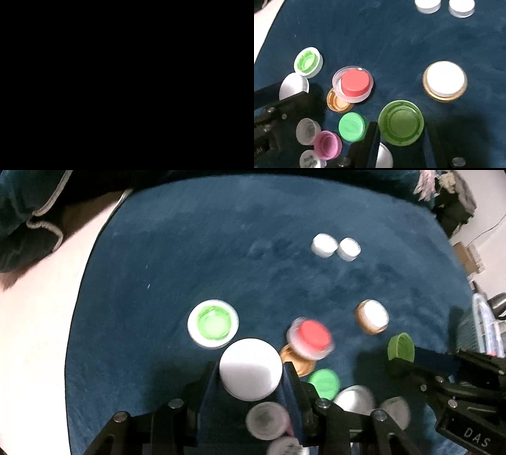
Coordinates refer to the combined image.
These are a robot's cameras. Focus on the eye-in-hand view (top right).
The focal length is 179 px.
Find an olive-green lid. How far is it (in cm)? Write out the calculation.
Position in the image: (401, 122)
Opposite edges: (396, 100), (406, 145)
Size in the image = √((406 − 396)² + (145 − 100)²) = 46 px
Physical size ≈ 3.2 cm
Depth = focal length × physical size ÷ size in the image = 179 × 3.2 ÷ 46 = 12.5 cm
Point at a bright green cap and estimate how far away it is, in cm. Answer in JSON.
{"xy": [351, 127], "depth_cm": 16.6}
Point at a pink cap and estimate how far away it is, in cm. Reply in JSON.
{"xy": [327, 144], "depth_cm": 16.5}
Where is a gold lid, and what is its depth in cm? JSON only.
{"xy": [337, 101], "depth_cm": 18.0}
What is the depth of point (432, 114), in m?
0.16
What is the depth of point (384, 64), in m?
0.19
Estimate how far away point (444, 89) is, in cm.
15.3
